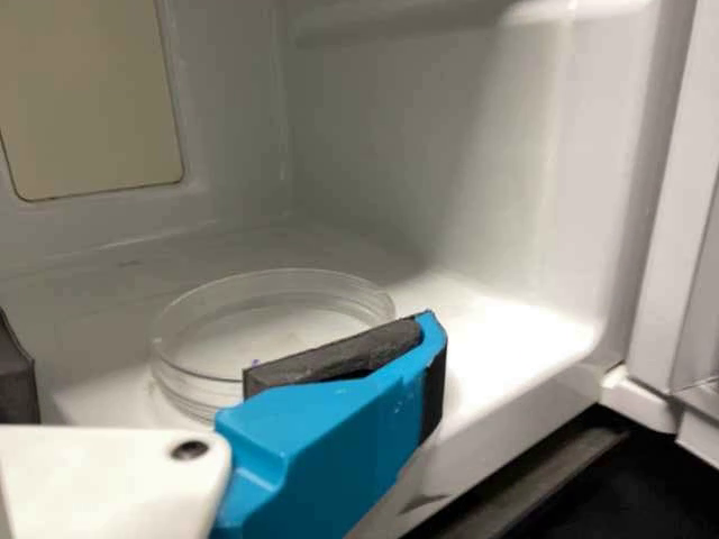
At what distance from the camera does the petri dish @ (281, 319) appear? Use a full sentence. The petri dish @ (281, 319) is at a depth of 9.2 inches.
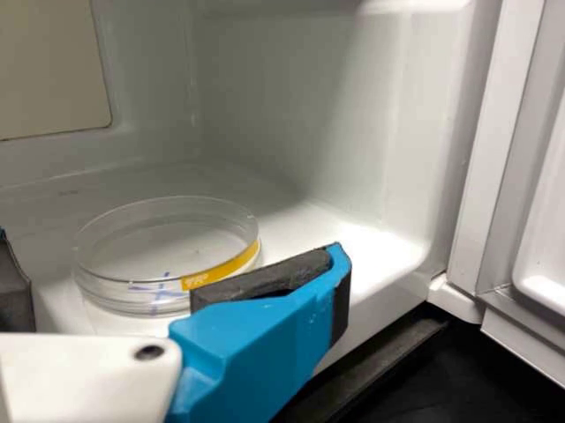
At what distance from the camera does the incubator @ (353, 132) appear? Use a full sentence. The incubator @ (353, 132) is at a depth of 9.3 inches.
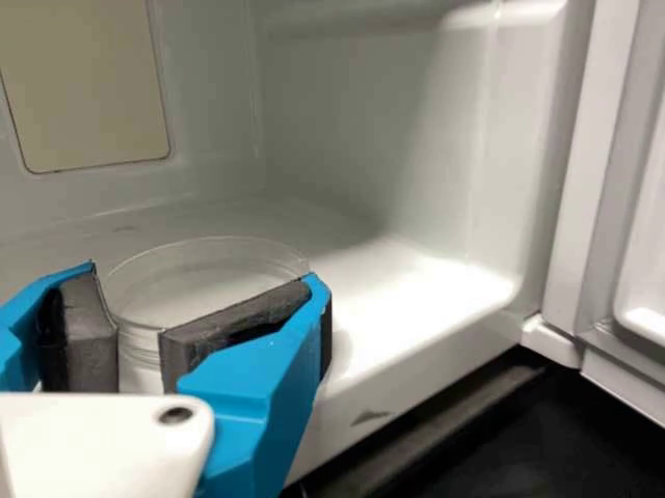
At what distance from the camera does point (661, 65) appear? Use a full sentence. Point (661, 65) is at a depth of 6.4 inches.
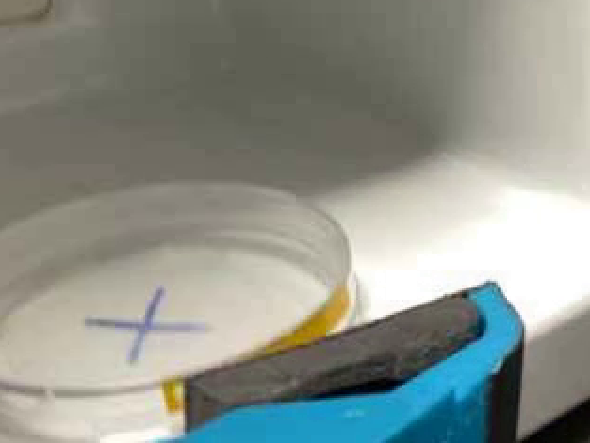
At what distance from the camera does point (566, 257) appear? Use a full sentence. Point (566, 257) is at a depth of 9.0 inches.
